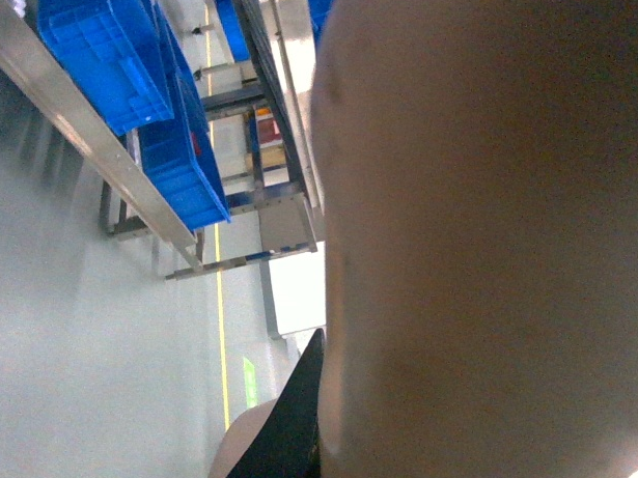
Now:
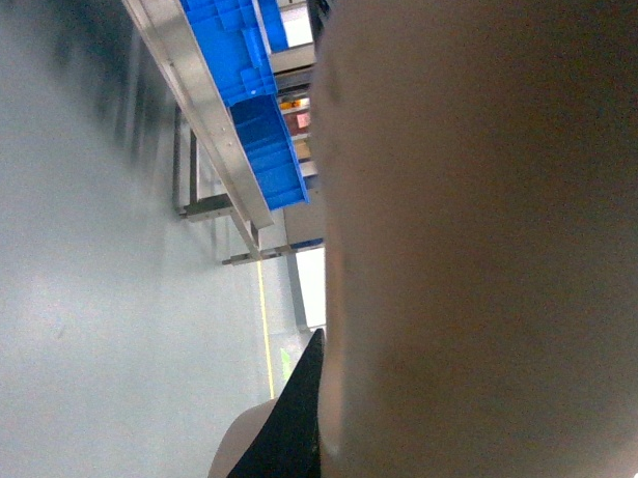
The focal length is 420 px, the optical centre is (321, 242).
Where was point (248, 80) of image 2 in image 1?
[139, 107]
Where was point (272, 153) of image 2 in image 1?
[179, 176]
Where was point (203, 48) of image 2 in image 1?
[81, 79]
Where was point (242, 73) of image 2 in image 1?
[130, 101]
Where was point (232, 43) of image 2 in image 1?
[112, 73]
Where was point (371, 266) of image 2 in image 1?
on the gripper
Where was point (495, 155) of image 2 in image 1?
on the gripper
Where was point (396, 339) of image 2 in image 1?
on the gripper
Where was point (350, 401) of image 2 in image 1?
on the gripper
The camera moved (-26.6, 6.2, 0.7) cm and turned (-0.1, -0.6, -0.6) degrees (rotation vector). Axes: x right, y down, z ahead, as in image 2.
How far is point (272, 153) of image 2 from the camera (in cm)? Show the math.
Match in image 1: (179, 176)
Lens distortion: small
Without the rotation = (179, 176) rotated by (0.1, 0.6, 0.6) degrees = (185, 174)
Shift in x = 185 - 272 = -87 px
Pixels from centre = 185 - 321 = -136 px
Depth = (focal length * move right - pixels from centre * move ahead) / shift = (420 * (-26.6) - (-136) * 0.7) / (-87) = (-11172 - (-95.2)) / (-87) = -11076.8 / (-87) = 127.3 cm
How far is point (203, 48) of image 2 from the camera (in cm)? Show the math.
Match in image 1: (81, 79)
Lens distortion: small
Without the rotation = (81, 79) rotated by (0.1, 0.6, 0.6) degrees = (88, 77)
Shift in x = 88 - 203 = -115 px
Pixels from centre = 88 - 321 = -233 px
Depth = (focal length * move right - pixels from centre * move ahead) / shift = (420 * (-26.6) - (-233) * 0.7) / (-115) = (-11172 - (-163.1)) / (-115) = -11008.9 / (-115) = 95.7 cm
